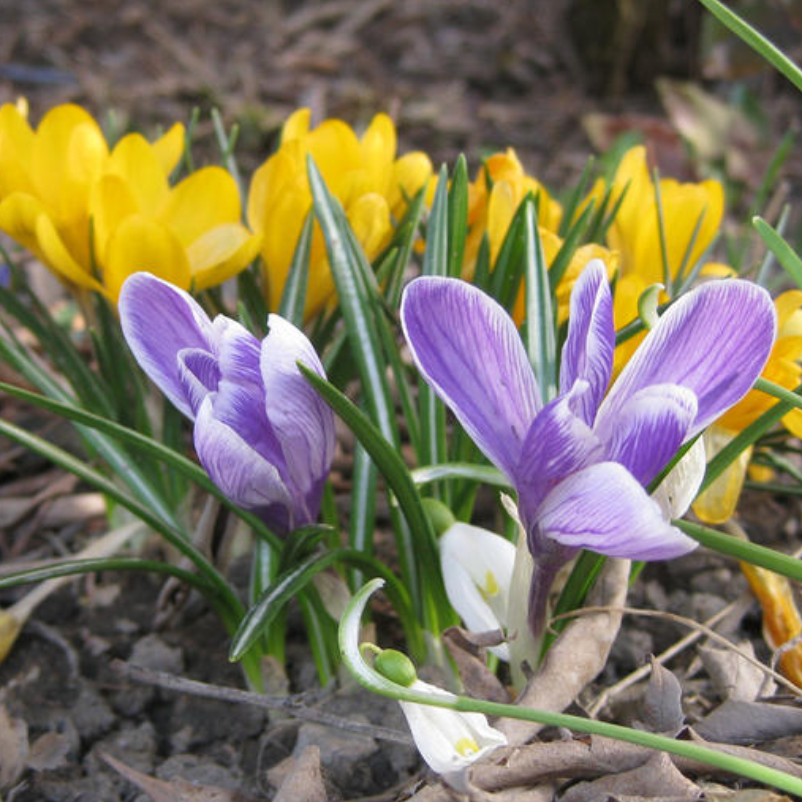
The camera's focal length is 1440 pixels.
So how far away from us is the dry stick @ (257,699) in this picture? Answer in centimeters. Use a full sentence.
=> The distance between the lens and the dry stick @ (257,699) is 28.2 centimetres.
Looking at this photo, is the point at (90,211) farther from the camera than the point at (90,636)?
=> no
Compute the depth of the green leaf @ (114,492) in camera coordinates. Answer in centimeters. Use a full sentence.
=> The camera is separated from the green leaf @ (114,492) by 29.7 centimetres.
Does the point at (361,144) lie farther from the camera than the point at (497,606)?
=> yes
Calculate the distance from the green leaf @ (114,492) to the dry stick @ (257,699). Answer in centimeters. Use a full sentence.
=> The segment joining the green leaf @ (114,492) and the dry stick @ (257,699) has a length of 5.2 centimetres.
